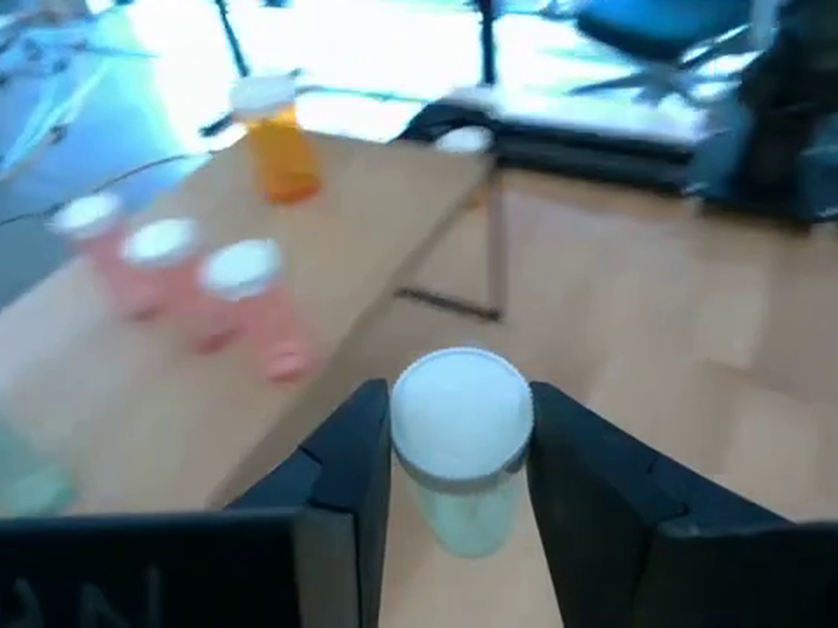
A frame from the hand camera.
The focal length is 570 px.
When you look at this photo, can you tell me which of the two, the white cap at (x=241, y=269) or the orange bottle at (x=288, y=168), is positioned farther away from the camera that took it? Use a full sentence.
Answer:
As for the white cap at (x=241, y=269) and the orange bottle at (x=288, y=168), the farther away is the orange bottle.
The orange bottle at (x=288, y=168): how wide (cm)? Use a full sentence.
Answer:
The breadth of the orange bottle at (x=288, y=168) is about 3.2 centimeters.
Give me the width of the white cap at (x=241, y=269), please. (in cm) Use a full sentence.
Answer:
The width of the white cap at (x=241, y=269) is 3.1 centimeters.
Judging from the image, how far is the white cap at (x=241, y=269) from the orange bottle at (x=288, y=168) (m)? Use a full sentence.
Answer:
The orange bottle at (x=288, y=168) lies at a distance from the white cap at (x=241, y=269) of about 0.146 meters.
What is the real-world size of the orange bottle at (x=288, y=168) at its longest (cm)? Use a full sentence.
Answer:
Measured along its longest side, the orange bottle at (x=288, y=168) is about 7.4 centimeters.
